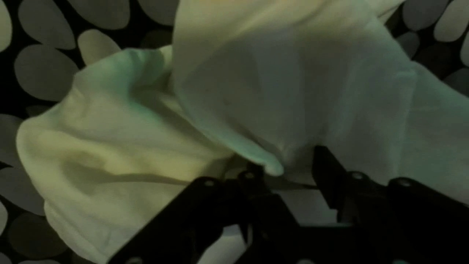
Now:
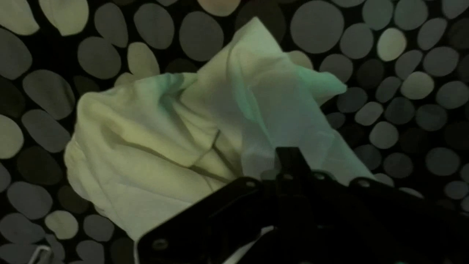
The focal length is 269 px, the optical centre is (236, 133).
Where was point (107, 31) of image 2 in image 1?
[44, 32]
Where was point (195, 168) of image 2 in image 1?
hidden
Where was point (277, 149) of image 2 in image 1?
moved
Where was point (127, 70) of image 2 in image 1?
hidden
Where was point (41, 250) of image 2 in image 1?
out of view
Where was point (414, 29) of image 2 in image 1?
out of view
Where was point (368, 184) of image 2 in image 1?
on the gripper
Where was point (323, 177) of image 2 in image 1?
on the gripper
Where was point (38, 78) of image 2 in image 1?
out of view
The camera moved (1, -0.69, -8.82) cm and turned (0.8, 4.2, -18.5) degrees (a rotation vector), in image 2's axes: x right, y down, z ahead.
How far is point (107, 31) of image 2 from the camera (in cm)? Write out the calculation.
In image 1: (44, 32)
Lens distortion: small
With the camera's turn undone = (44, 32) rotated by (-0.8, -4.2, 18.5) degrees = (59, -30)
Shift in y = -30 - 31 = -61 px
Pixels from centre = -30 - 133 = -163 px
Depth = (focal length * move down - pixels from centre * move ahead) / shift = (269 * (-0.69) - (-163) * (-8.82)) / (-61) = (-185.61 - 1437.66) / (-61) = -1623.27 / (-61) = 26.6 cm
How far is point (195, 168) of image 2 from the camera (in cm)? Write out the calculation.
In image 1: hidden, so can't triangulate
Estimated depth ≈ 24.5 cm
